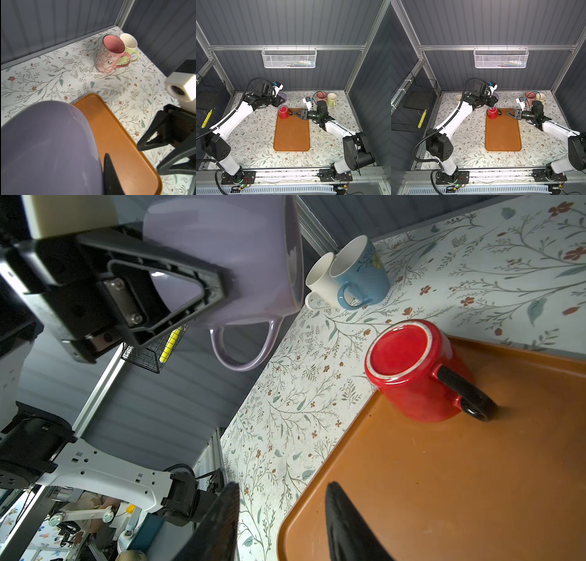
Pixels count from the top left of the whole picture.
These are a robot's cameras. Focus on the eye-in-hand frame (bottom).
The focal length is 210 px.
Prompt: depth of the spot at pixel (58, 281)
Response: 10.2 centimetres

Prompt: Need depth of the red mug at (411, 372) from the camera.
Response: 20.7 centimetres

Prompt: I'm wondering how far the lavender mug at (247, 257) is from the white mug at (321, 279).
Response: 36.0 centimetres

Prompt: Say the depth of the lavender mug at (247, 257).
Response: 11.4 centimetres

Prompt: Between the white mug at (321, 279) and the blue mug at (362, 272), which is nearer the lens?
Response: the blue mug

